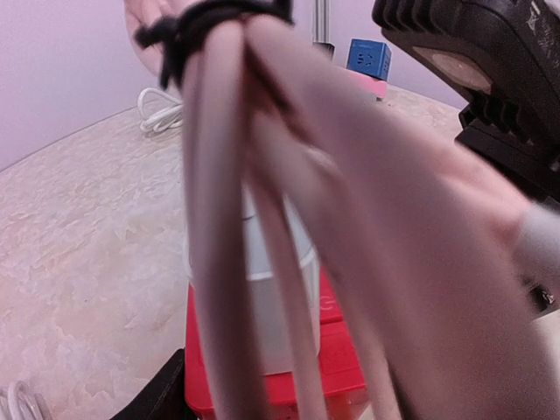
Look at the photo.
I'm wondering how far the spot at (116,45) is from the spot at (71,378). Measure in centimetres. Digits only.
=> 51.2
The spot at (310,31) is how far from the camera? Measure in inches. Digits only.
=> 27.5
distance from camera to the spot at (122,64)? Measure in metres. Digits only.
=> 0.460
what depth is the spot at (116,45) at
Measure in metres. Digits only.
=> 0.436
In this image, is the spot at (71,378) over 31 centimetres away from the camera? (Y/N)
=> N
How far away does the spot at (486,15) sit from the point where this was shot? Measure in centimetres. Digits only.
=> 3.8
